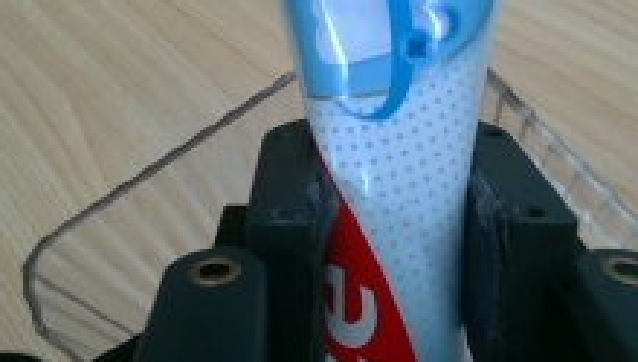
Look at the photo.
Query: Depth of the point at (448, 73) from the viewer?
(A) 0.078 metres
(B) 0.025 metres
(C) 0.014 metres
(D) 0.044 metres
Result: A
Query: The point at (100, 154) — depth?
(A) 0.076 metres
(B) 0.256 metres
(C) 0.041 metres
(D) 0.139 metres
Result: B
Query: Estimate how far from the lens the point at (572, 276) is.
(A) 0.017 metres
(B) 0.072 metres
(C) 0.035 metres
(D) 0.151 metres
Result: B
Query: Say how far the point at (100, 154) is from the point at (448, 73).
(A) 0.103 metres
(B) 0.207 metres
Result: B
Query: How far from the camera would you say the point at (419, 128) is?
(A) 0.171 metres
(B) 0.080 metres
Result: B
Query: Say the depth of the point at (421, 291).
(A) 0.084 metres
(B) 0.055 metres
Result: A
